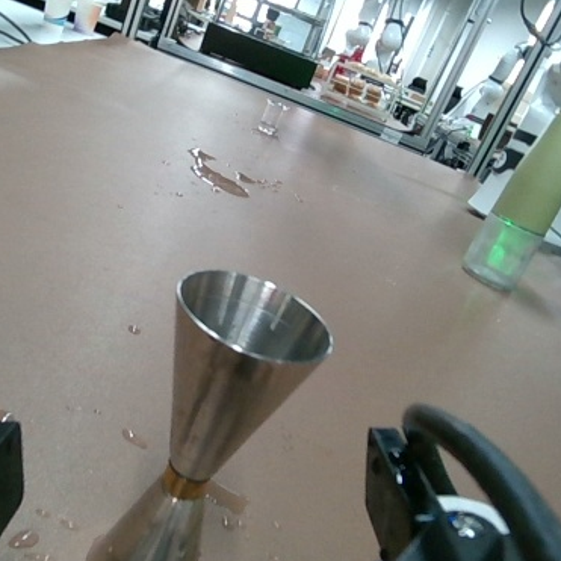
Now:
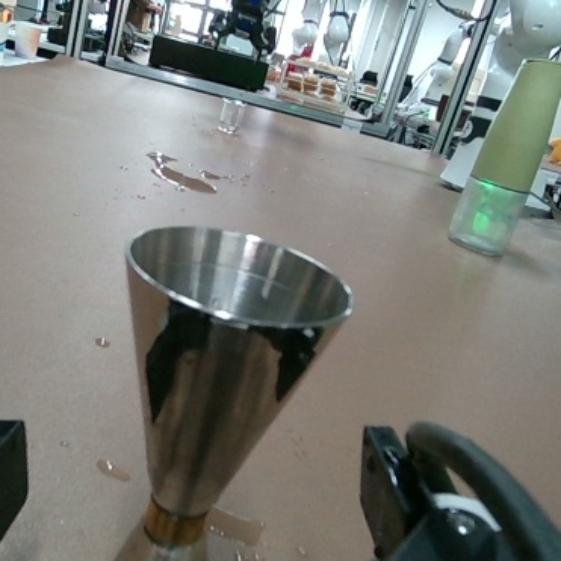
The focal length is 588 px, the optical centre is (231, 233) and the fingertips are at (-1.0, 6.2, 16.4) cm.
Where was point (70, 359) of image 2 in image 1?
[106, 341]
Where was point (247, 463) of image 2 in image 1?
[241, 449]
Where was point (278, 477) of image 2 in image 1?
[267, 463]
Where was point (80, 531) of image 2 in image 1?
[105, 482]
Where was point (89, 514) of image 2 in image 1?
[113, 470]
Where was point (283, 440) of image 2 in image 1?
[275, 434]
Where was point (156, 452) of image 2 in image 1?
[175, 429]
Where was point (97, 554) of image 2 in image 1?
[117, 501]
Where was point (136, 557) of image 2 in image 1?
[153, 504]
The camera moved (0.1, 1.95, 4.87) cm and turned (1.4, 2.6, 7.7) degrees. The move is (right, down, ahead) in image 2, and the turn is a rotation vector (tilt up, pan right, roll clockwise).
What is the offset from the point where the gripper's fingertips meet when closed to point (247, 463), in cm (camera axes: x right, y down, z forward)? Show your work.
Match in image 1: (241, 449)
Lens distortion: small
With the camera's turn undone = (241, 449) rotated by (-1.4, -2.6, -7.7) degrees = (244, 464)
Parallax in x = 244 - 247 = -3 px, too small to triangulate
Depth by eye ≈ 24.6 cm
Right of the camera = (x - centre x) · depth / focal length = (247 - 231) · 24.6 / 588 = 0.7 cm
Down from the camera = (y - centre y) · depth / focal length = (463 - 233) · 24.6 / 588 = 9.6 cm
Offset = (right, down, depth) - fingertips = (0.7, 9.6, 24.6) - (-1.0, 6.2, 16.4) = (1.7, 3.4, 8.2) cm
Between the fingers? no
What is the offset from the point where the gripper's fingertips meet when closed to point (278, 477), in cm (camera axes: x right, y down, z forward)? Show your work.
Match in image 1: (267, 463)
Lens distortion: small
With the camera's turn undone = (267, 463) rotated by (-1.4, -2.6, -7.7) degrees = (272, 474)
Parallax in x = 272 - 278 = -6 px, too small to triangulate
Depth by eye ≈ 24.3 cm
Right of the camera = (x - centre x) · depth / focal length = (278 - 231) · 24.3 / 588 = 1.9 cm
Down from the camera = (y - centre y) · depth / focal length = (477 - 233) · 24.3 / 588 = 10.1 cm
Offset = (right, down, depth) - fingertips = (1.9, 10.1, 24.3) - (-1.0, 6.2, 16.4) = (2.9, 3.9, 7.9) cm
Between the fingers? no
